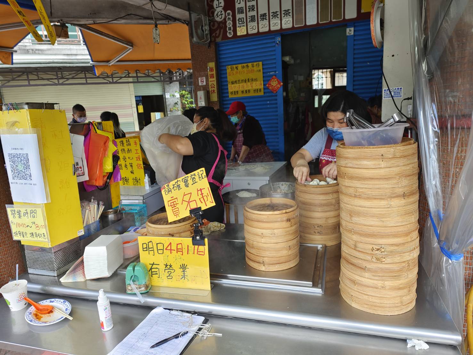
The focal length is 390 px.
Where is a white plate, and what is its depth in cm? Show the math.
Position in the image: (47, 317)
Edge pixels: (26, 319), (70, 305)
Apparent size = sqrt((70 - 26)^2 + (319 - 305)^2) = 46 px
Real size: about 18.2 cm
Distance = focal length * real size / apparent size = 390 * 18.2 / 46 = 154.3 cm
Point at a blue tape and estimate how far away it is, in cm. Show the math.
Position in the image: (443, 242)
Edge pixels: (429, 212), (453, 260)
Apparent size = sqrt((453 - 429)^2 + (260 - 212)^2) = 54 px
Real size: about 18.8 cm
Distance = focal length * real size / apparent size = 390 * 18.8 / 54 = 135.8 cm
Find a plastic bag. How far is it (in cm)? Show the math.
Position in the image: (162, 151)
Edge pixels: (159, 185), (168, 116)
Apparent size = sqrt((168 - 159)^2 + (185 - 116)^2) = 70 px
Real size: about 45.3 cm
Distance = focal length * real size / apparent size = 390 * 45.3 / 70 = 252.4 cm
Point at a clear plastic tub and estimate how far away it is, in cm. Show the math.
Position in the image: (374, 135)
Edge pixels: (343, 138), (403, 133)
Apparent size = sqrt((403 - 343)^2 + (138 - 133)^2) = 60 px
Real size: about 20.0 cm
Distance = focal length * real size / apparent size = 390 * 20.0 / 60 = 130.0 cm
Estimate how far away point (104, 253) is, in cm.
165.2
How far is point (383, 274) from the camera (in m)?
1.276
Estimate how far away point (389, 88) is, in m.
2.413
